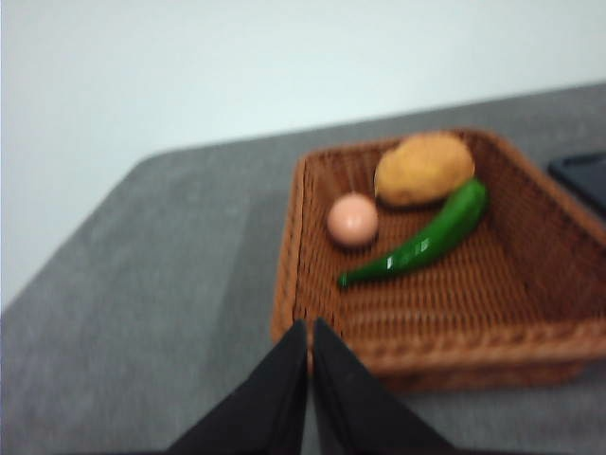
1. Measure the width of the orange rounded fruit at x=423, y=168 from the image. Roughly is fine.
3 inches
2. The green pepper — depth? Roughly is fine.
13 inches
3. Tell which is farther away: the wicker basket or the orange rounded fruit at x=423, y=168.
the orange rounded fruit
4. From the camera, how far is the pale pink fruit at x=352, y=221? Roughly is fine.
14 inches
